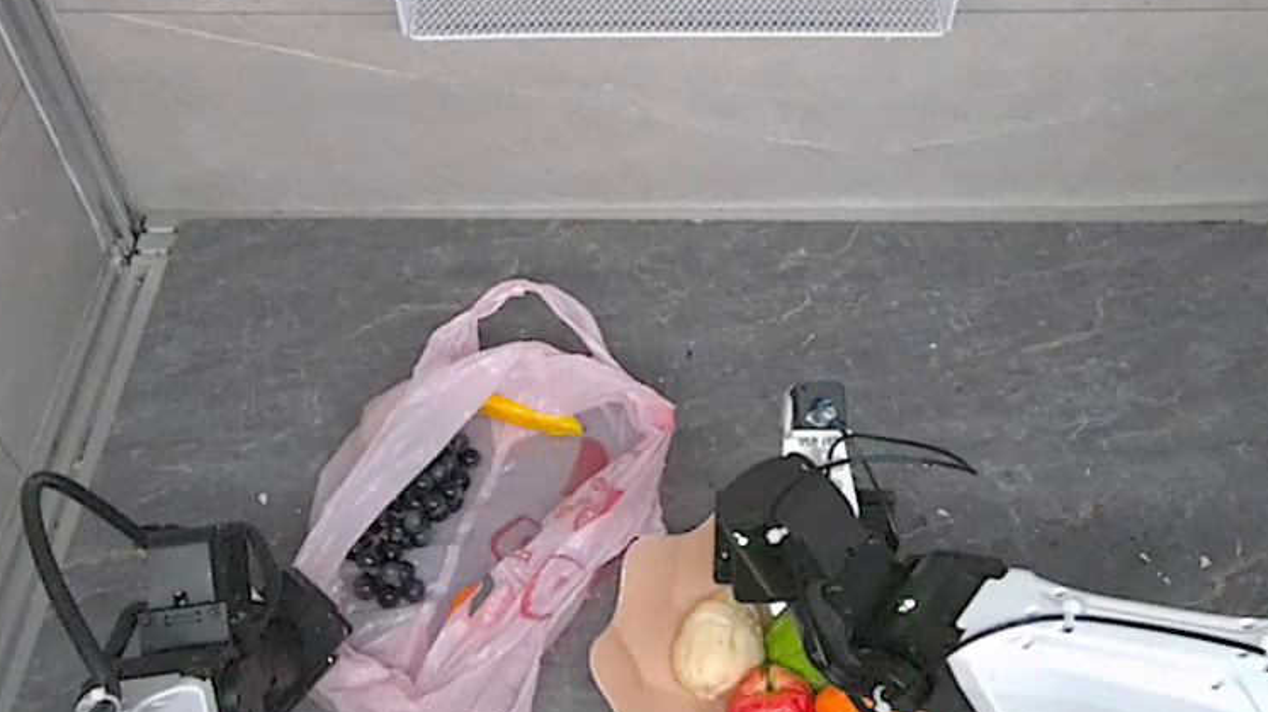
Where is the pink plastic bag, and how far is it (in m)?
(486, 488), 1.036 m
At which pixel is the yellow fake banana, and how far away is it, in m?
(570, 423), 1.048 m
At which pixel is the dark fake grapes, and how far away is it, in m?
(386, 559), 0.961 m
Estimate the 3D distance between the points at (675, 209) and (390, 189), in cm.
29.0
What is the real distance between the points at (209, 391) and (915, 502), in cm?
62.3
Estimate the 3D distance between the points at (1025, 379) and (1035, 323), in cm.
7.4
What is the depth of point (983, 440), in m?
1.067
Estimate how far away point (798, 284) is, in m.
1.181
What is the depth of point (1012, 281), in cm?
118.9
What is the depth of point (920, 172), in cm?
124.4
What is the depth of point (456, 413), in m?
0.956
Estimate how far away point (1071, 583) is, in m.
0.982
